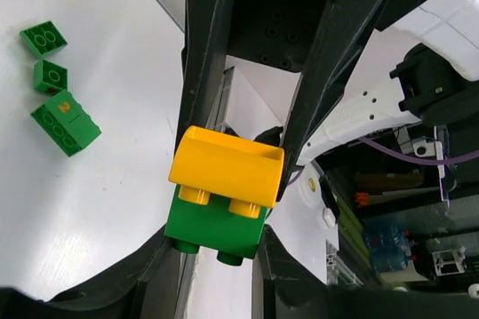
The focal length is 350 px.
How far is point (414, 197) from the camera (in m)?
4.092
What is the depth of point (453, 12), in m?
0.289
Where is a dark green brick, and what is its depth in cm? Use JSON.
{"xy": [43, 39], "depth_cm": 40.4}
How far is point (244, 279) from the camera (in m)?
0.087
